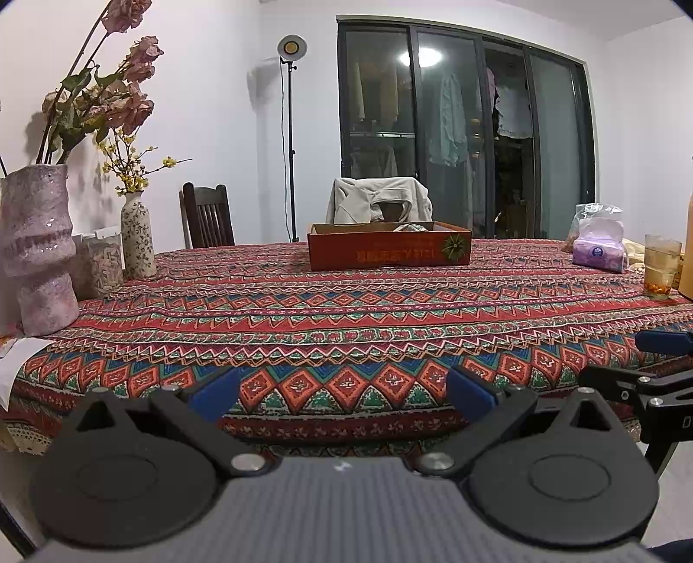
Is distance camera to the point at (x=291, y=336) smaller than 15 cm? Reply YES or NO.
NO
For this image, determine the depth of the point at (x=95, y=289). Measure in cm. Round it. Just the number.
48
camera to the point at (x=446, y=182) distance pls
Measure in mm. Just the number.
2628
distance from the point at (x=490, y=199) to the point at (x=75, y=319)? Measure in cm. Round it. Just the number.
264
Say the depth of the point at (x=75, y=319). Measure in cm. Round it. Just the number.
37
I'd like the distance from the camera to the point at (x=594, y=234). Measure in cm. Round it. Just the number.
61
